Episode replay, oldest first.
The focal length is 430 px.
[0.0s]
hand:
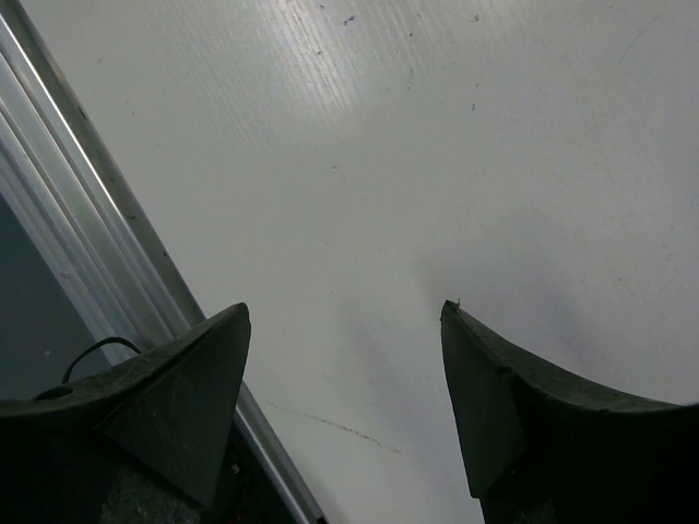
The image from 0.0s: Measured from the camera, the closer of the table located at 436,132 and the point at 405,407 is the table located at 436,132.
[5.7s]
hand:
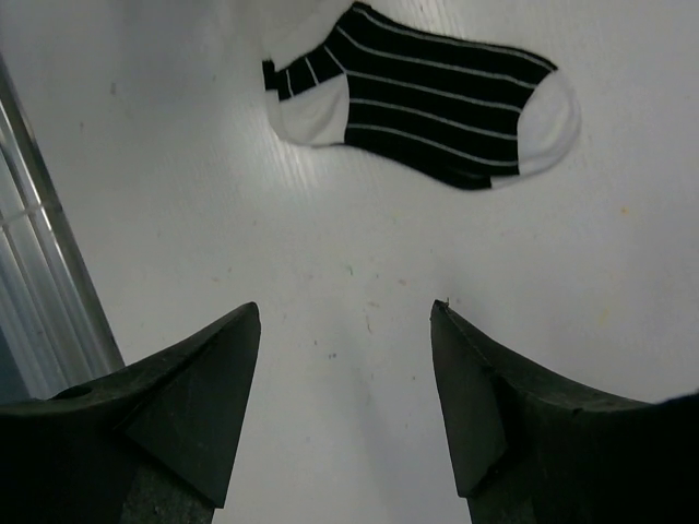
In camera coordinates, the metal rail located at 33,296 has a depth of 366 millimetres.
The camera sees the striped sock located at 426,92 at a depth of 276 millimetres.
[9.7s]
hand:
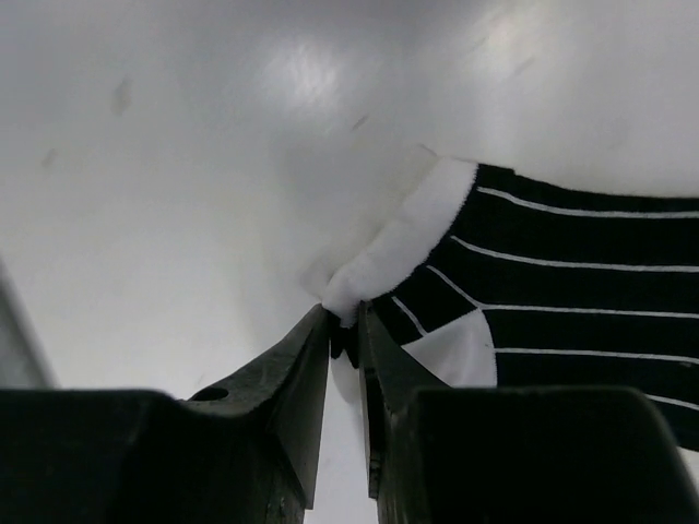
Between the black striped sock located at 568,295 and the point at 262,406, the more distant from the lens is the black striped sock located at 568,295.
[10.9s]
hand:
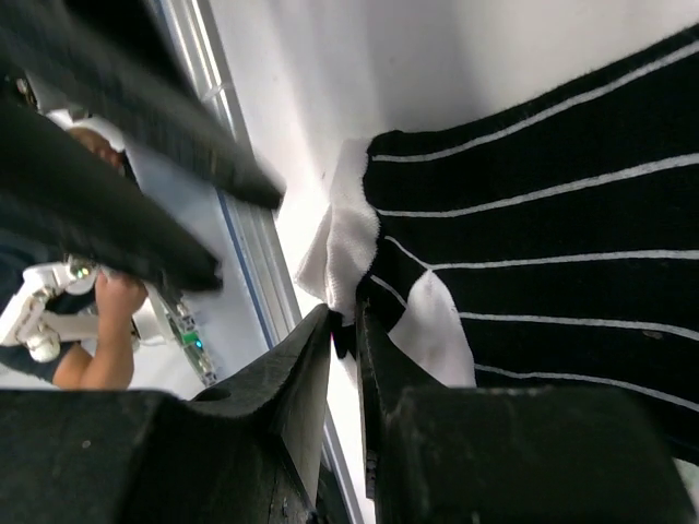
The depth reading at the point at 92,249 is 67 millimetres.
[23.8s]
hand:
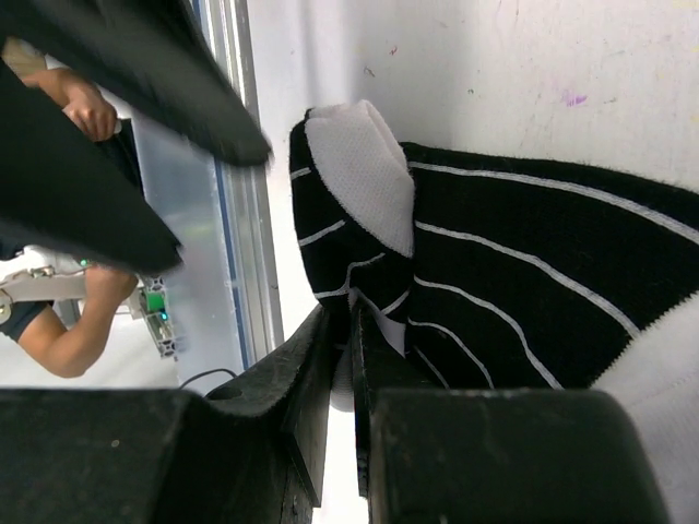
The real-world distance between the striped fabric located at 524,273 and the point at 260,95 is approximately 187 millimetres.
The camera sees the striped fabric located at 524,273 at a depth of 101 millimetres.
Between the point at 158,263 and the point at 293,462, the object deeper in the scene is the point at 158,263.
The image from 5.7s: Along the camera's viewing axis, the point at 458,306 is 303 millimetres out.
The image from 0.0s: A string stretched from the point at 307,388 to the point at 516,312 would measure 149 millimetres.
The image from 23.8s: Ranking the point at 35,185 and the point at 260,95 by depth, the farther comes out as the point at 260,95.
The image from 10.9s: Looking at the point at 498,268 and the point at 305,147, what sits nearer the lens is the point at 498,268.
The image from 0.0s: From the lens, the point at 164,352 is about 101 millimetres away.
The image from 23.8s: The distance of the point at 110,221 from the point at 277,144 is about 132 millimetres.
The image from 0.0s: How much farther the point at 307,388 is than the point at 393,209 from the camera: 56 millimetres.
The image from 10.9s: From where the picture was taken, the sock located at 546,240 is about 98 millimetres away.
